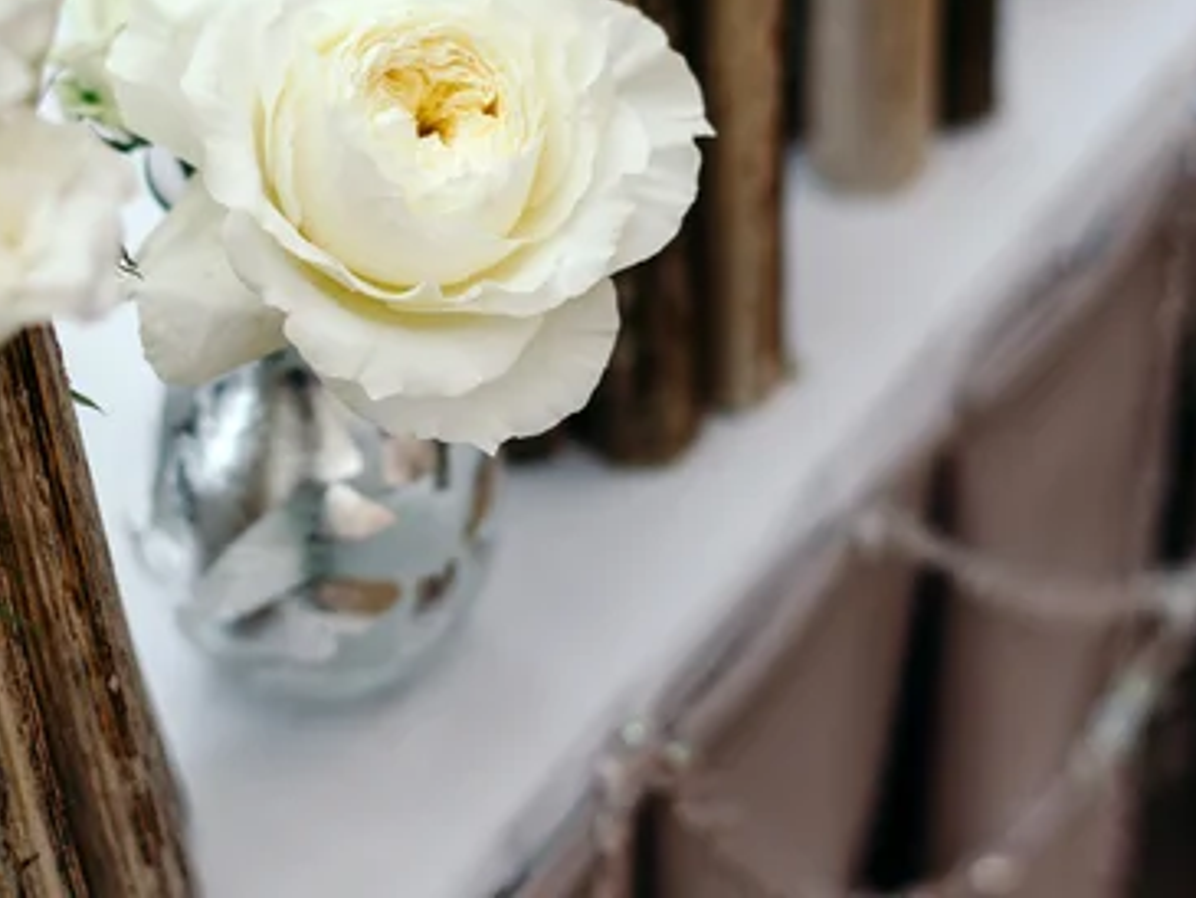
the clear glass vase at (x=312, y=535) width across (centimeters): 6.9
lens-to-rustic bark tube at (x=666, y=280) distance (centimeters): 72.2
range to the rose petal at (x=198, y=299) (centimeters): 56.7
